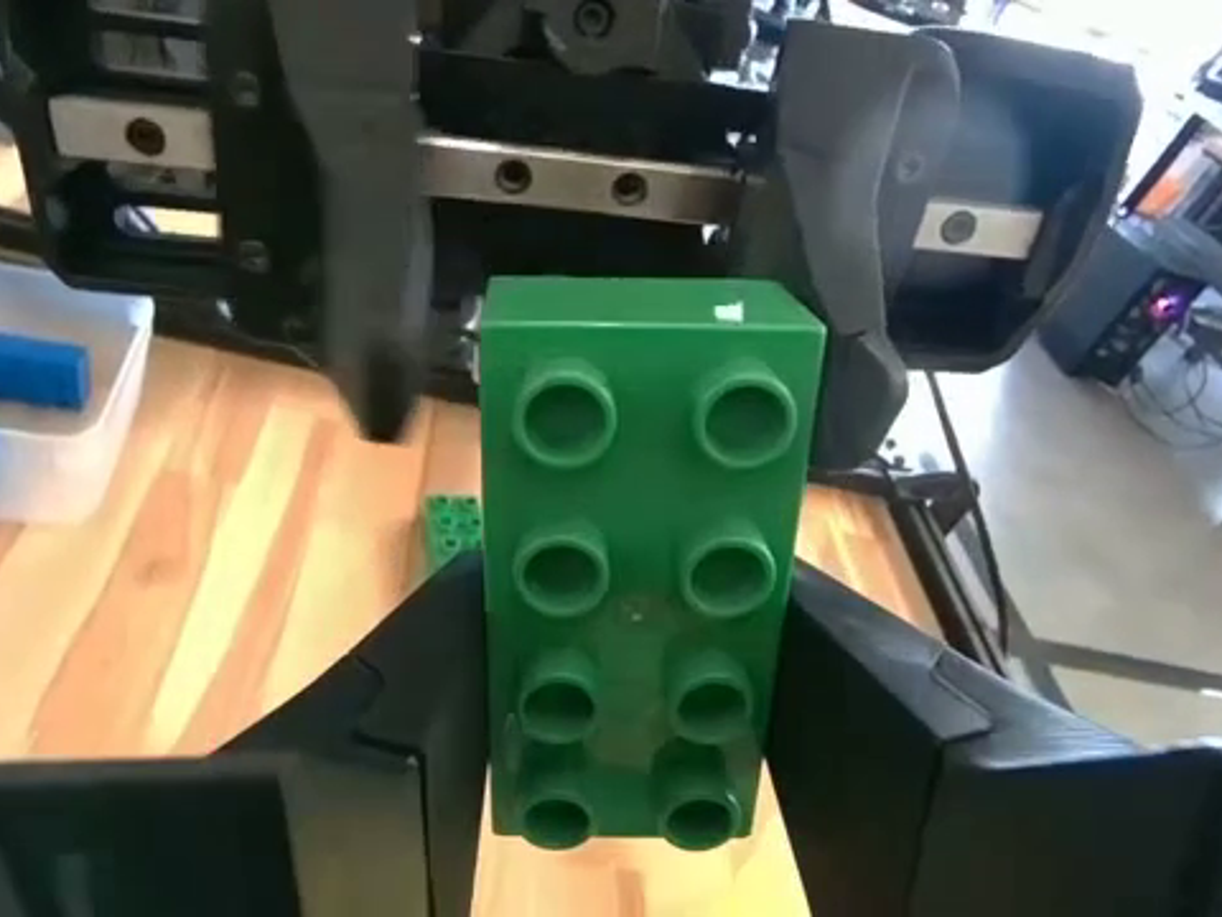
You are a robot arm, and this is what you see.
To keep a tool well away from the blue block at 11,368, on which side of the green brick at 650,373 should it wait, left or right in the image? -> right
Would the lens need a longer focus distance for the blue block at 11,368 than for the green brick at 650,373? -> yes
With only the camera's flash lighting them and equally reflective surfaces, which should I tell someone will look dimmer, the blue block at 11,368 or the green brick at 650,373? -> the blue block
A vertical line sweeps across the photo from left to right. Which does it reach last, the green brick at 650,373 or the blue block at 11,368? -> the green brick
